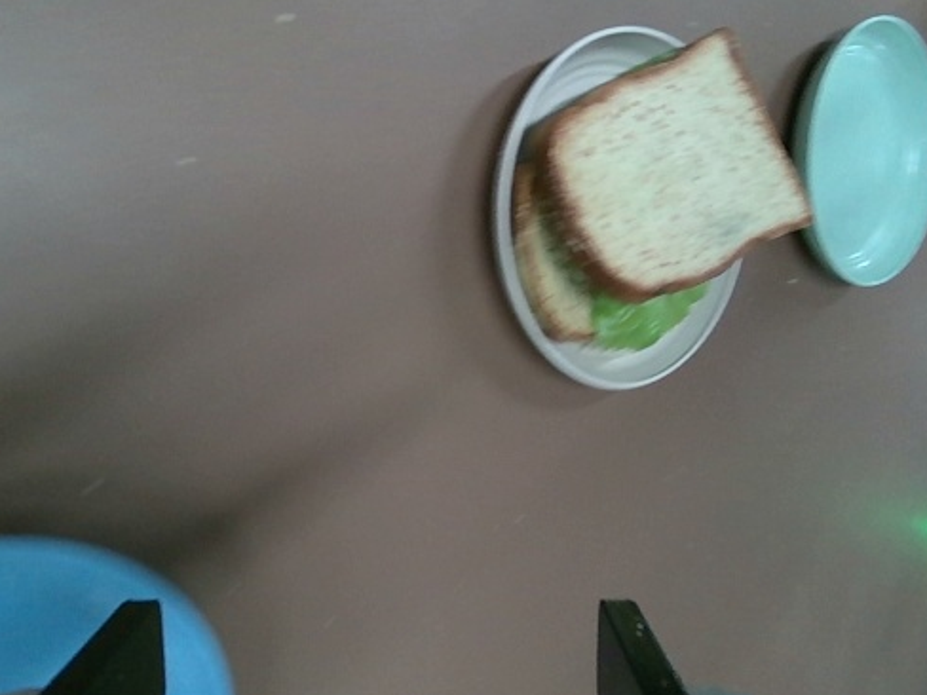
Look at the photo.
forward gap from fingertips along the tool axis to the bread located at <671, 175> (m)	0.221
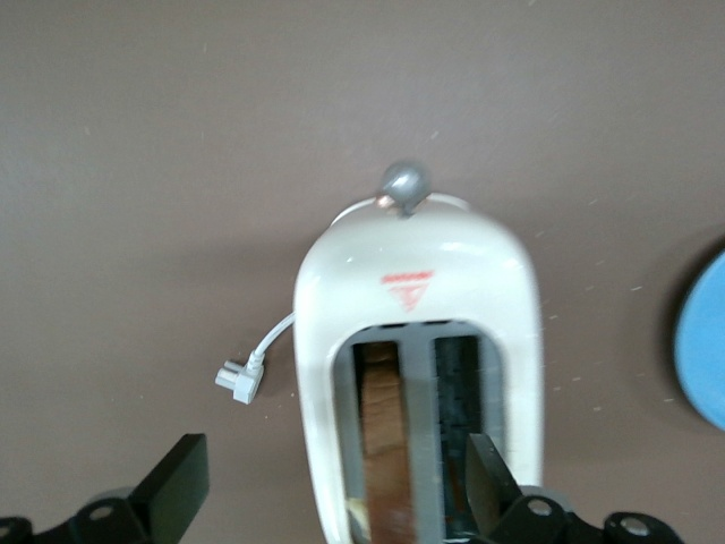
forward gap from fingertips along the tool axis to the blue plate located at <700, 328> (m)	0.200
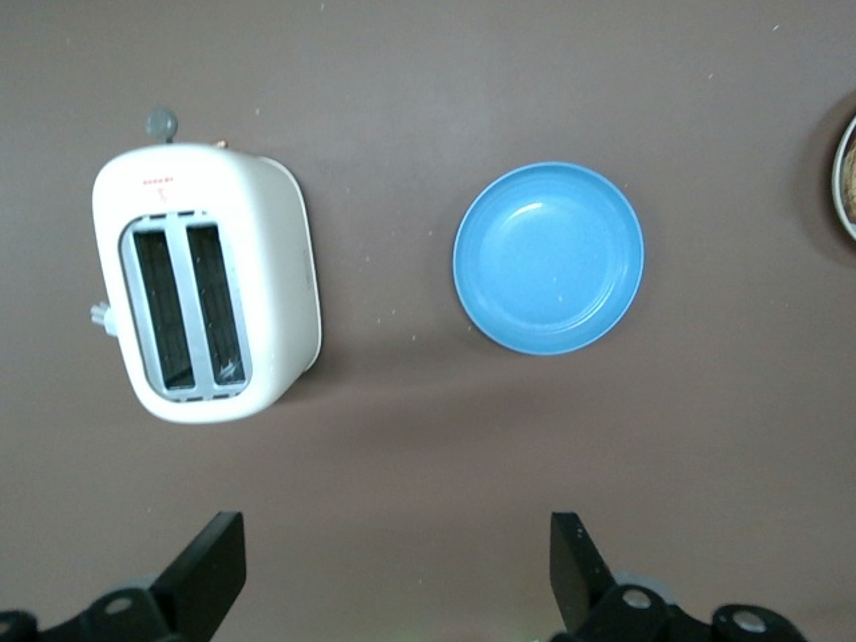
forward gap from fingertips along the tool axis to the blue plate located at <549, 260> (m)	0.399
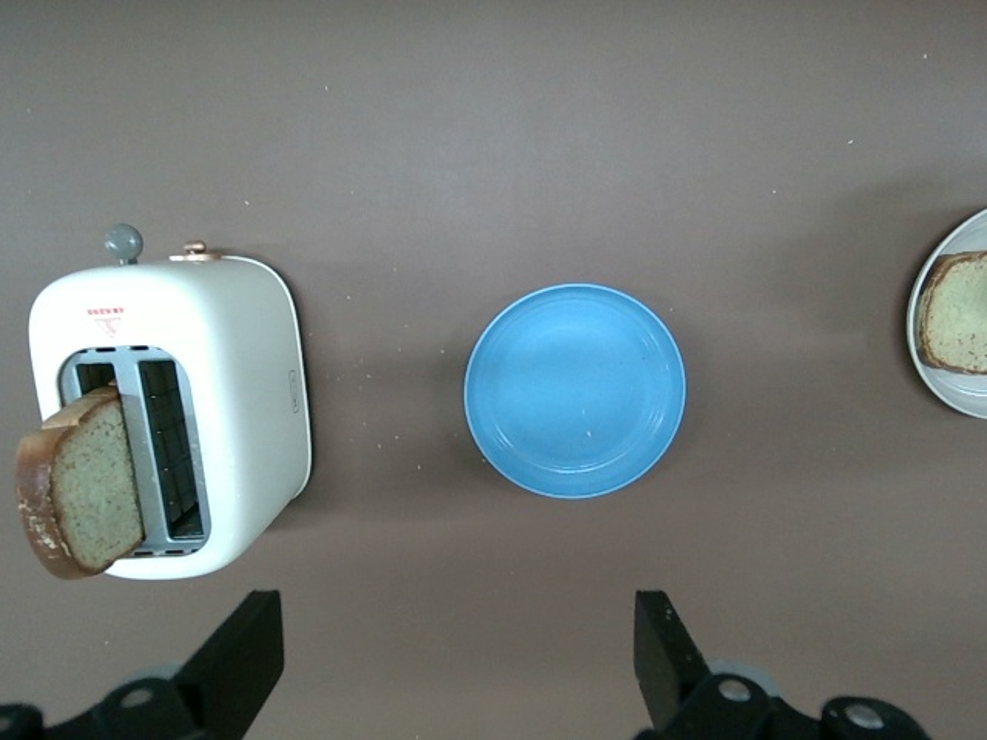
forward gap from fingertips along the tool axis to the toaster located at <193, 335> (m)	0.232
